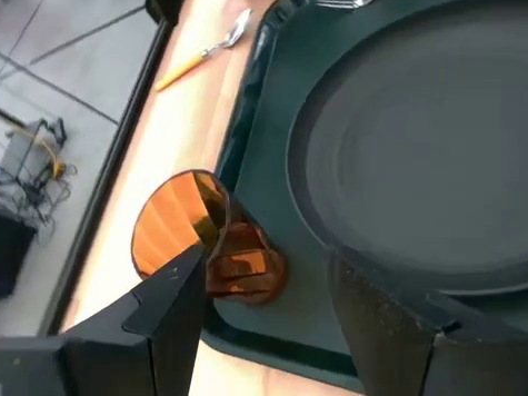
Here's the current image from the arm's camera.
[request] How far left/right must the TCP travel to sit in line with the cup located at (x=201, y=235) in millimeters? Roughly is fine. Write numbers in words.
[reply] Forty-one millimetres to the left
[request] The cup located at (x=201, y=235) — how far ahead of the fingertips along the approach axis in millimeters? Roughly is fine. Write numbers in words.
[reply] One hundred eighty-one millimetres
